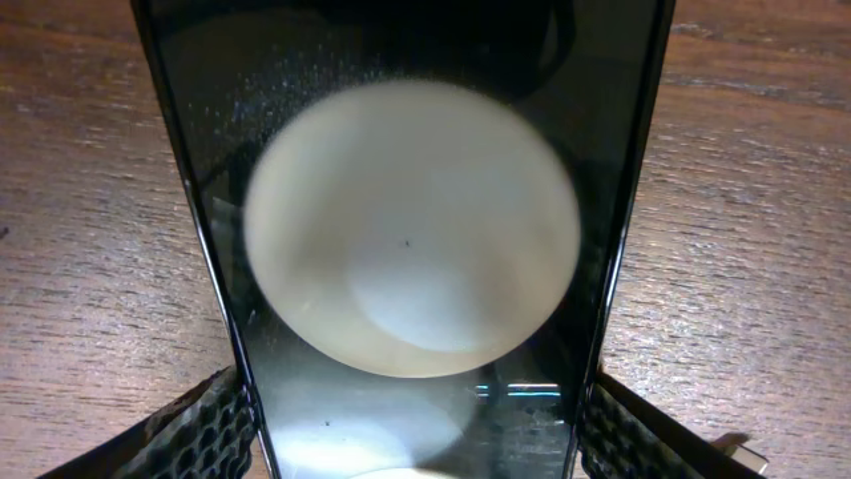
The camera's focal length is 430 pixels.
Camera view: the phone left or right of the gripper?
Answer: left
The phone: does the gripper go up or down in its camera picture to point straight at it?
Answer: up
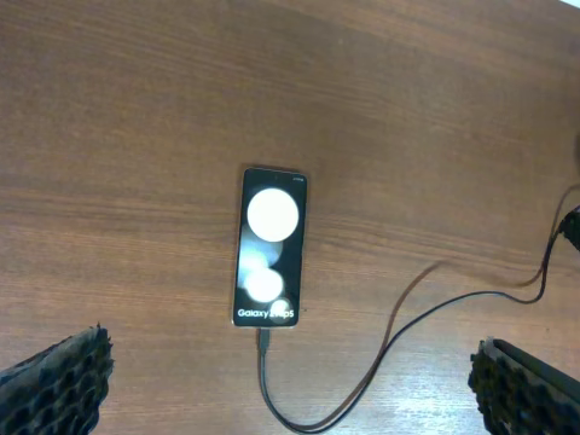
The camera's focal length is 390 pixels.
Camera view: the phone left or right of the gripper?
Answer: left
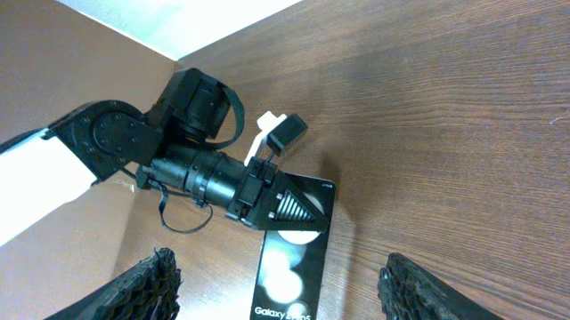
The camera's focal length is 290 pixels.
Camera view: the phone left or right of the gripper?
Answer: right
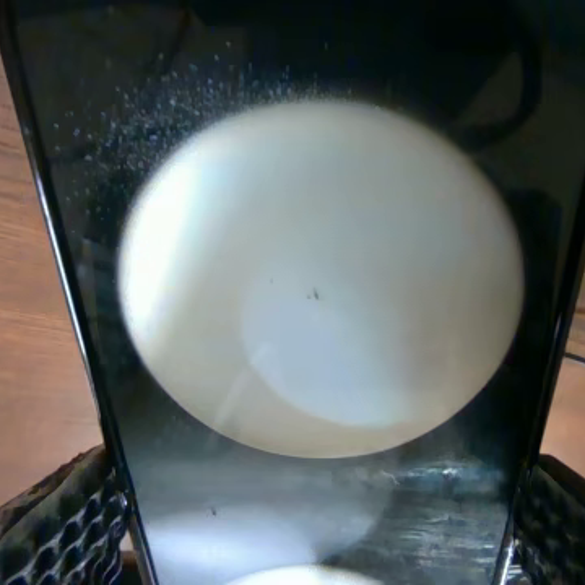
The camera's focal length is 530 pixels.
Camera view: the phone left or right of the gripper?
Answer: left
